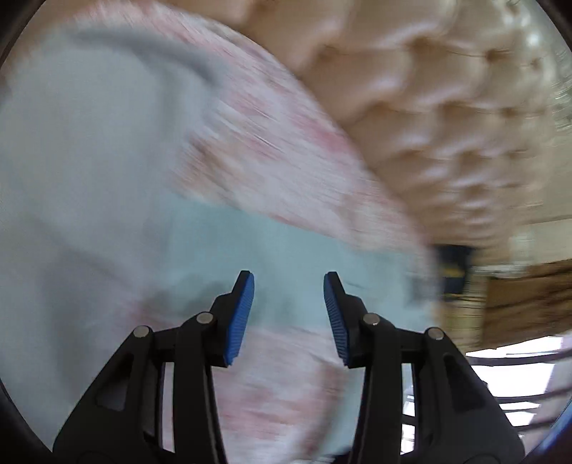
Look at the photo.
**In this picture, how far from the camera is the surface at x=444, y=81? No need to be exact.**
roughly 23 cm

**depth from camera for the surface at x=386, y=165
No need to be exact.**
roughly 45 cm

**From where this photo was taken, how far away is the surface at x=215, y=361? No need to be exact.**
roughly 6 cm

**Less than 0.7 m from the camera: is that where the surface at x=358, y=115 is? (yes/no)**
yes

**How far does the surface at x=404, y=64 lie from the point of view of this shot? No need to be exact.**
roughly 24 cm

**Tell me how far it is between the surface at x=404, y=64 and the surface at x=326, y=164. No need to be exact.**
roughly 22 cm

